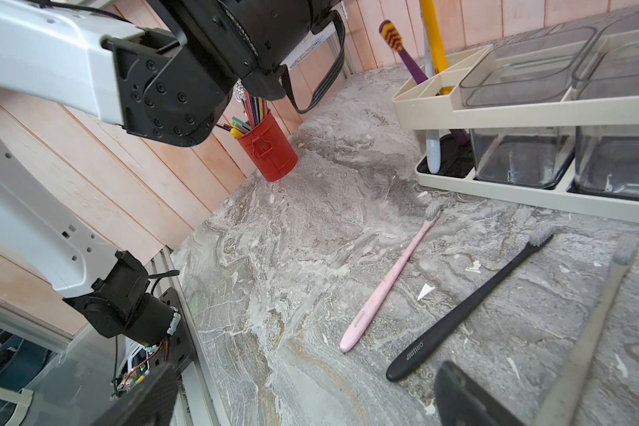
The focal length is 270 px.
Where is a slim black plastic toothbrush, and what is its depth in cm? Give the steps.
Position in the image: (466, 309)
Endpoints: (387, 379), (556, 228)
Size in pixels = sqrt((556 - 387)^2 + (379 - 228)^2) = 227 px
True size ≈ 18.8 cm
Distance from the camera = focal length * true size / size in pixels = 270 * 18.8 / 227 = 22.4 cm
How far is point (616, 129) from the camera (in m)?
0.191
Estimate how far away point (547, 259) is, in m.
0.225
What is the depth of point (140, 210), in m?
0.660
